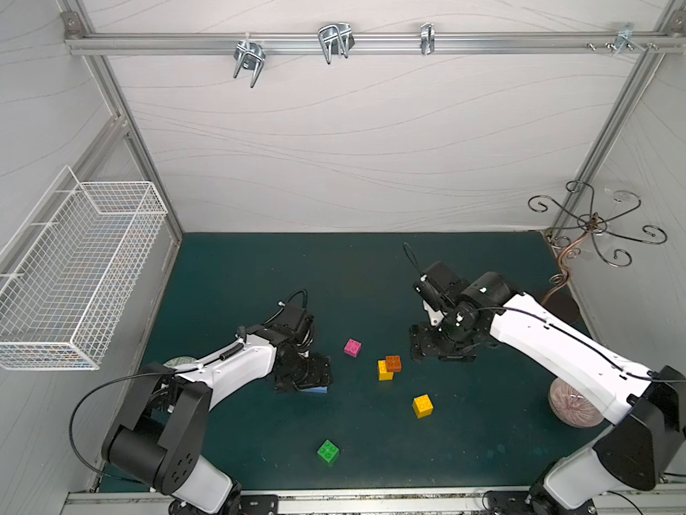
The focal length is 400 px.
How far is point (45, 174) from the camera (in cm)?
73.6
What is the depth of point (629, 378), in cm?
45.1
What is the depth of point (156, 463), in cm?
43.9
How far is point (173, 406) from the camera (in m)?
0.500
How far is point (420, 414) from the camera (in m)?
0.862
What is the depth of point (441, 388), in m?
0.922
